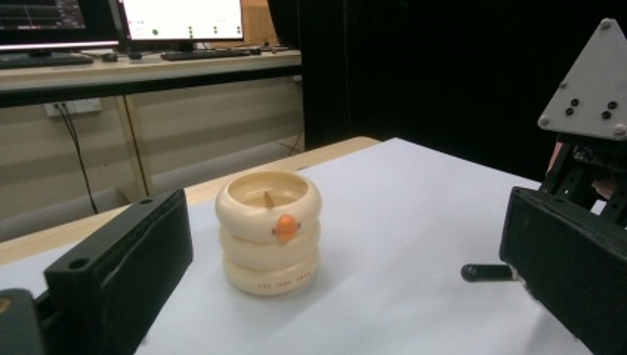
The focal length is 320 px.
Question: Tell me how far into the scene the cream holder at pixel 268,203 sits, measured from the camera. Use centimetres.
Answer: Around 27.3 centimetres.

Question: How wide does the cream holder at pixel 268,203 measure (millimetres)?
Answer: Around 95 millimetres, I'd say.

